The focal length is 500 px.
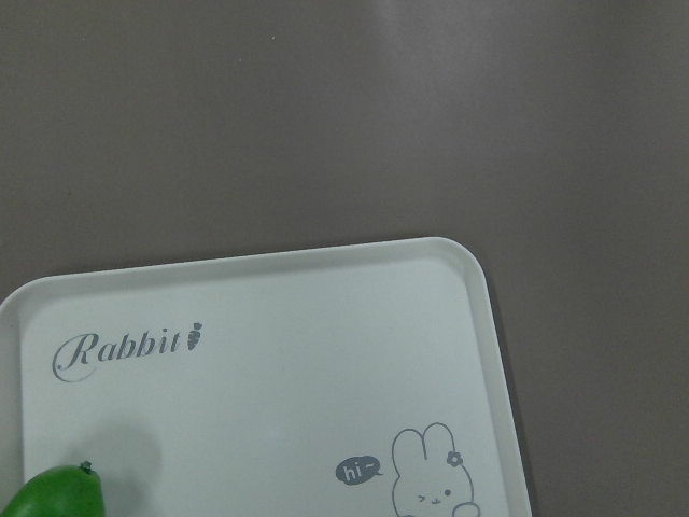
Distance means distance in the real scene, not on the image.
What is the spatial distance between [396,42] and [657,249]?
25.5 centimetres

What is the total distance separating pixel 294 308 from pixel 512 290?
0.156 meters

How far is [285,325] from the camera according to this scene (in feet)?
1.064

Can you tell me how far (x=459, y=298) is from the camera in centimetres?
34.7

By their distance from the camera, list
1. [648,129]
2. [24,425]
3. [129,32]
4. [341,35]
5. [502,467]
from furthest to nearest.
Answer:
1. [648,129]
2. [341,35]
3. [129,32]
4. [502,467]
5. [24,425]

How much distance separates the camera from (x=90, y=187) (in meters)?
0.324

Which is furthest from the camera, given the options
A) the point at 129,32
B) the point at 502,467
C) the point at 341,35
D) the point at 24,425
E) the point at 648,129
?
the point at 648,129

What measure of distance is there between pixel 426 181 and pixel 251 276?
143 mm

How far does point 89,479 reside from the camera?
0.861ft

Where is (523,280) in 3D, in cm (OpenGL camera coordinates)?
(12.8, -1.4, -35.9)

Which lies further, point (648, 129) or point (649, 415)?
point (648, 129)

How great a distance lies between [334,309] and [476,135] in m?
0.172

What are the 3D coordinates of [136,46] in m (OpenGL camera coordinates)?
(-0.146, 0.150, -0.348)

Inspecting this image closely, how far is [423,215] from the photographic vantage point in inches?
14.06

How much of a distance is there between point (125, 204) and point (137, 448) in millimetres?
152

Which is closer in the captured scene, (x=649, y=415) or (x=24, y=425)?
(x=24, y=425)

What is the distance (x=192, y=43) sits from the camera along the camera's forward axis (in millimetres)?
356

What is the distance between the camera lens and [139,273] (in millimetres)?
311

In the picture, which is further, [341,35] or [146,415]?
[341,35]

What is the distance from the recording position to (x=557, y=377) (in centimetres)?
34.8

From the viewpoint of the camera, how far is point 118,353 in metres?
0.304

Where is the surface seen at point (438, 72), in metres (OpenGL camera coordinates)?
(0.072, 0.145, -0.384)

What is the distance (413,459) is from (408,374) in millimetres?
53
